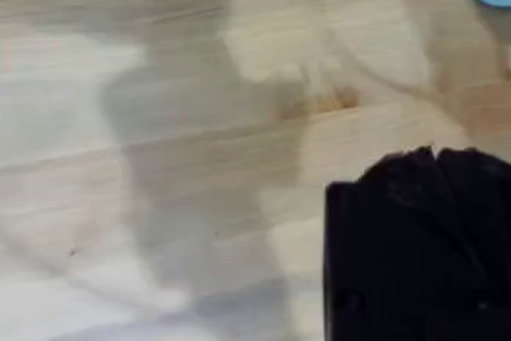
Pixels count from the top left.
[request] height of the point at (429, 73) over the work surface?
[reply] It's 0.0 in up.
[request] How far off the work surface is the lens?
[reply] The camera is at 17.2 in.
